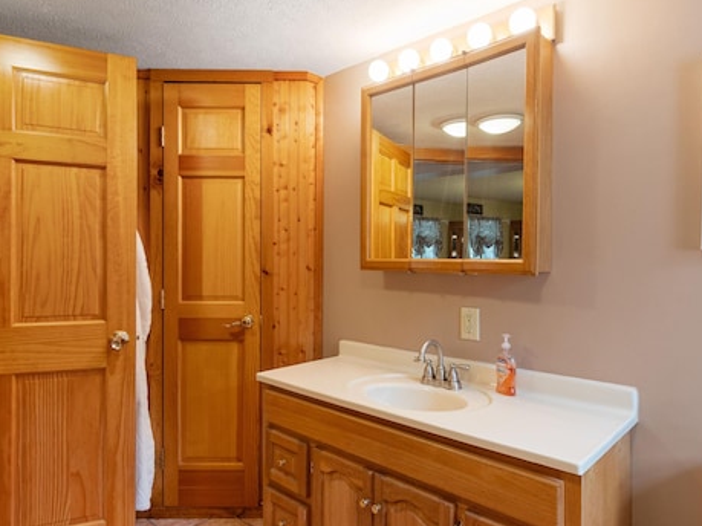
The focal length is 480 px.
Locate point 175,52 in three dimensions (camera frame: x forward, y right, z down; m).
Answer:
(2.15, -0.78, -0.93)

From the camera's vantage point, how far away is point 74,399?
185cm

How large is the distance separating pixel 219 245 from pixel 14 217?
82cm

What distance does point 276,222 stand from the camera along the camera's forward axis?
234 centimetres

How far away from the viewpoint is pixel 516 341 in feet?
5.59

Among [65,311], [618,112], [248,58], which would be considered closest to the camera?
[618,112]

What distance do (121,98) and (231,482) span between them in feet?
5.91

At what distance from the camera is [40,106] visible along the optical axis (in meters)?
1.79

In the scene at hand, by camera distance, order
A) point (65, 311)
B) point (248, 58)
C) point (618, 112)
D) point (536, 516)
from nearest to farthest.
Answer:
point (536, 516)
point (618, 112)
point (65, 311)
point (248, 58)

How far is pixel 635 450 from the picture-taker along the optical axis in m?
1.43

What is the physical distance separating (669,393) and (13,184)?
2272 mm

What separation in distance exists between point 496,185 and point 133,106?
4.71ft

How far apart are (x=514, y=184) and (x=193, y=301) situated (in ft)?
5.10

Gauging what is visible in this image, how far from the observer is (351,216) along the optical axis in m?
2.28

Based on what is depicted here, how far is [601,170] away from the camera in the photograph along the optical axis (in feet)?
4.93

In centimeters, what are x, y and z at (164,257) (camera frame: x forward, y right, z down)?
(228, -89, -2)

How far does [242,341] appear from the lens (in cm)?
233

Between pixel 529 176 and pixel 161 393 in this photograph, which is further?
pixel 161 393

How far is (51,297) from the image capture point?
5.94 feet

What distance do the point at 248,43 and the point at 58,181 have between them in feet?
3.08

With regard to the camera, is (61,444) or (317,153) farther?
(317,153)

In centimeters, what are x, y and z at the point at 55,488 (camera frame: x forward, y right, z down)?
(182, -112, 86)

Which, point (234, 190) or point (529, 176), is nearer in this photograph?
point (529, 176)
